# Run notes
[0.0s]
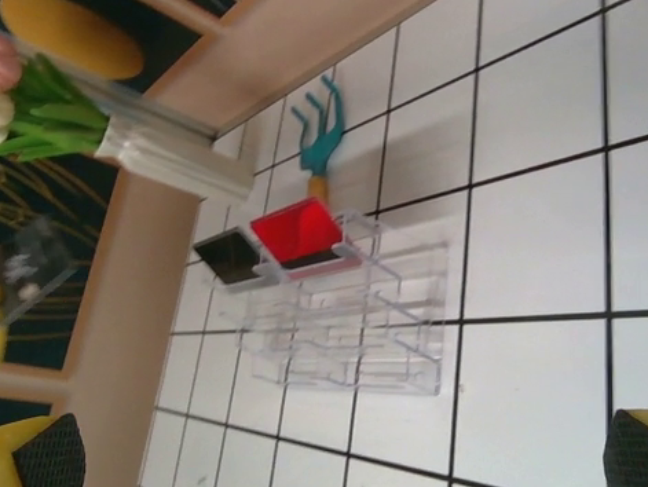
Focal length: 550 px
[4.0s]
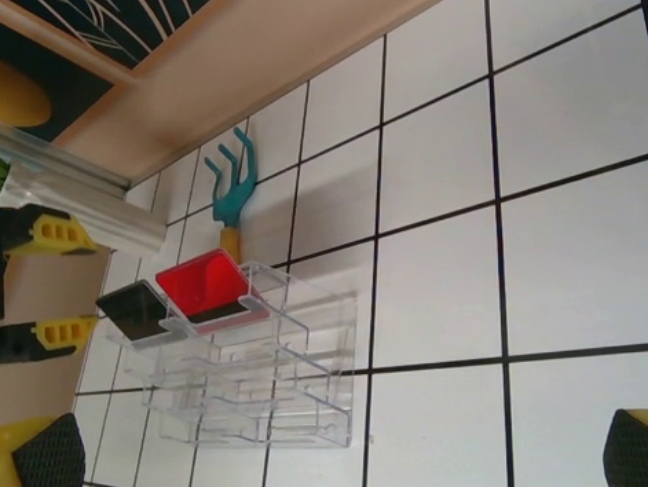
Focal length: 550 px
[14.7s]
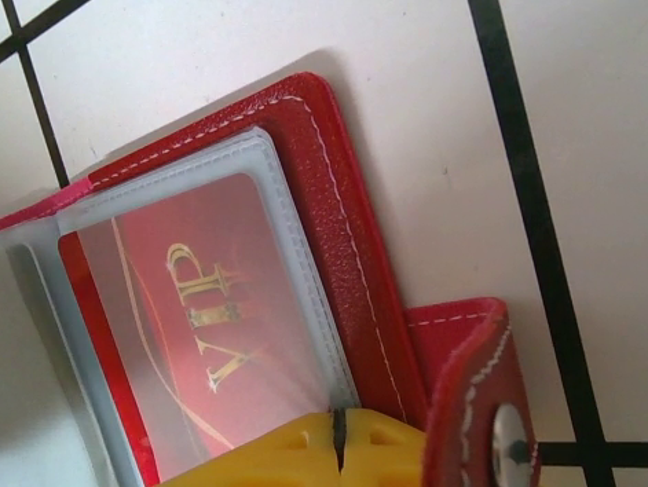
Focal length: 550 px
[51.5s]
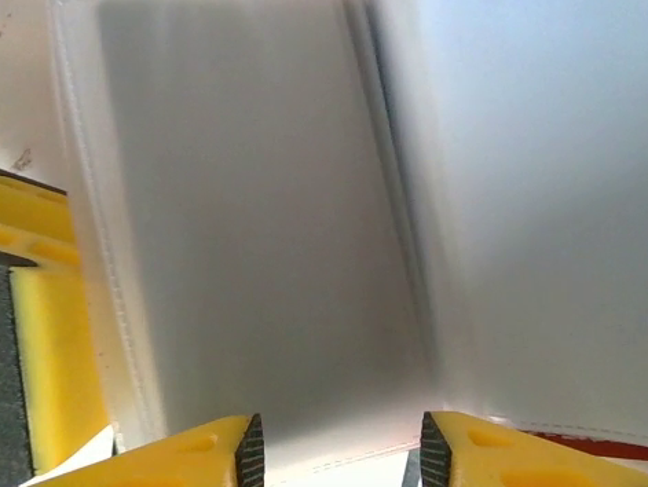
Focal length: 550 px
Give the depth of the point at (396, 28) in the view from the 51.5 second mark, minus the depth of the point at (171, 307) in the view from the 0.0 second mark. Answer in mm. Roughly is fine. -676 millimeters
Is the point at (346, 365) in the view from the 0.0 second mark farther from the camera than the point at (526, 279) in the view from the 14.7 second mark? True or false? true
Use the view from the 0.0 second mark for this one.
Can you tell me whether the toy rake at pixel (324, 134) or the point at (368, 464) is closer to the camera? the point at (368, 464)
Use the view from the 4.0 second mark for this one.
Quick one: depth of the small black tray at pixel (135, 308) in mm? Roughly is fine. approx. 428 millimeters
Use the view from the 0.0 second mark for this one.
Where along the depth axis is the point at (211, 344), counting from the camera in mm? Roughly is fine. approx. 654 millimeters
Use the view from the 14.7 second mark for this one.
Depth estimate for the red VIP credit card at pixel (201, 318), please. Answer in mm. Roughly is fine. approx. 103 millimeters
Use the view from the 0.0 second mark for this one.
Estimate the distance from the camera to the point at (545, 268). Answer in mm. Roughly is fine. approx. 329 millimeters
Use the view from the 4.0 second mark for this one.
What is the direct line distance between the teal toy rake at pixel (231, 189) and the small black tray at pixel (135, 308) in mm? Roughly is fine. approx. 194 millimeters
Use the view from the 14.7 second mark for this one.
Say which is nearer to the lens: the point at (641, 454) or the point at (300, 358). the point at (641, 454)
